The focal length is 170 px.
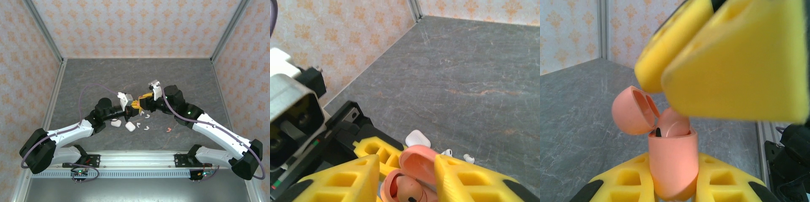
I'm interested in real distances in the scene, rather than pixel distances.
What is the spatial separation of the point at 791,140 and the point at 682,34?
1.161 feet

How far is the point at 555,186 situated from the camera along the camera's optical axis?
0.893ft

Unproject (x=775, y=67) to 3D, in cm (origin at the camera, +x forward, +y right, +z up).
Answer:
(3.7, 2.3, 0.8)

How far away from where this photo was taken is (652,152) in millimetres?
64

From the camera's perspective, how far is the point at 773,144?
466mm

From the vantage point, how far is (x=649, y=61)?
0.071 meters

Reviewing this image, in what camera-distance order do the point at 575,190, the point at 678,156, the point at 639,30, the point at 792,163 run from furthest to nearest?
the point at 639,30, the point at 792,163, the point at 575,190, the point at 678,156

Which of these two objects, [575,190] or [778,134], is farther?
[778,134]

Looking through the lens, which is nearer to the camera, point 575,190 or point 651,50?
point 651,50

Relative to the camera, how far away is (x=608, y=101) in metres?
0.496

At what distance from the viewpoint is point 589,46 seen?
0.721 meters

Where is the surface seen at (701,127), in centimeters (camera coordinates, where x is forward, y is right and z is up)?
(47.9, 8.3, -7.6)

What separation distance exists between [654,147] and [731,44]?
45 millimetres

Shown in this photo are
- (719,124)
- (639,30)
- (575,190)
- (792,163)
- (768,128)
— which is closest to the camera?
(575,190)

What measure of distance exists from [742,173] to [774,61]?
4.8cm

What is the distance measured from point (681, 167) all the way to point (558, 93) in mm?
539

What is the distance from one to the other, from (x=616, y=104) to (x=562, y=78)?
0.603 m

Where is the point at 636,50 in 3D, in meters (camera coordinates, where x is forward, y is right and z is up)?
(0.747, -0.165, 0.229)

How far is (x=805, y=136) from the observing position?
30.6 centimetres

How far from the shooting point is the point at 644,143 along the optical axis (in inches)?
15.27

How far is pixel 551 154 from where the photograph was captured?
31.9 cm

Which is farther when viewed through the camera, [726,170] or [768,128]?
[768,128]

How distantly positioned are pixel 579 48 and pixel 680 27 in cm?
74.4
